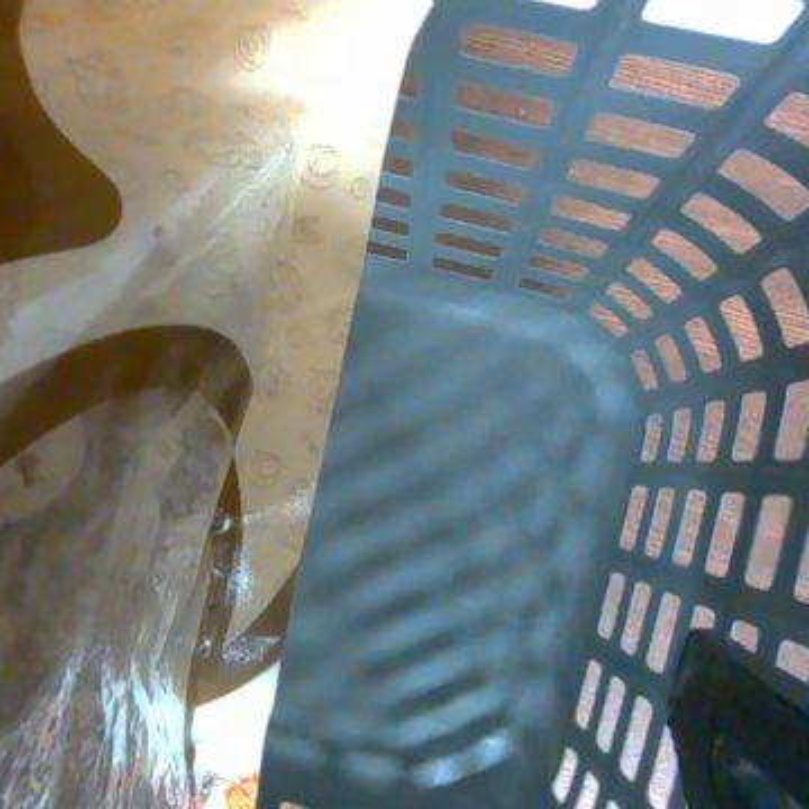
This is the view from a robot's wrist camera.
For the next grasp on the basket lattice near (756, 340), shift left or shift right?
Right
